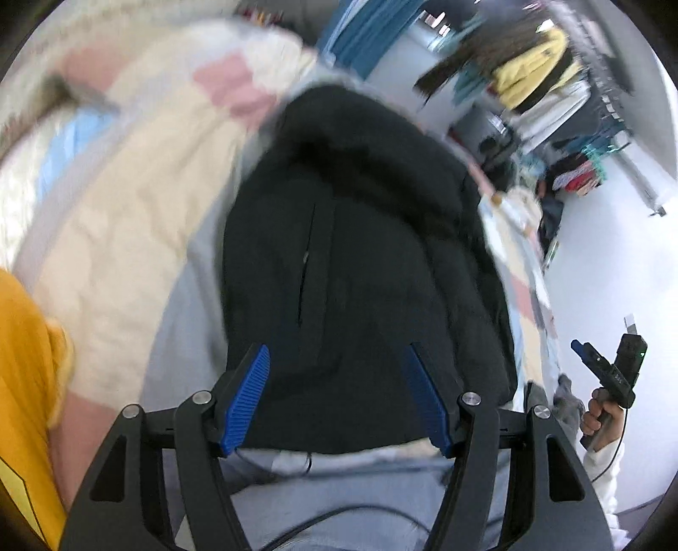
* **farther of point (315, 142) and point (232, 402):** Point (315, 142)
* **closer one (the black puffer jacket at (365, 263), point (488, 179)):** The black puffer jacket at (365, 263)
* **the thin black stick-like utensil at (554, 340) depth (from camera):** Thin black stick-like utensil not visible
